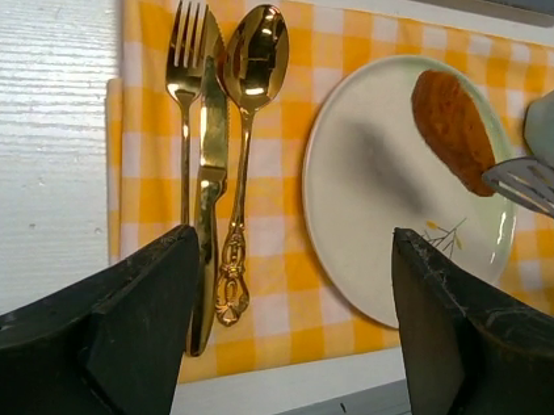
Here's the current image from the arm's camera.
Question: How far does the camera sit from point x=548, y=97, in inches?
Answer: 17 inches.

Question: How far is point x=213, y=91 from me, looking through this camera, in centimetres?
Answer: 33 centimetres.

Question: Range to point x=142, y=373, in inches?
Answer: 4 inches.

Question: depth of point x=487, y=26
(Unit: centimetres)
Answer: 45 centimetres.

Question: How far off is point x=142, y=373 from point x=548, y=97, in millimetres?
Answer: 452 millimetres.

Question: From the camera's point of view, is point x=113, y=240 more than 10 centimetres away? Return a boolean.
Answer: True

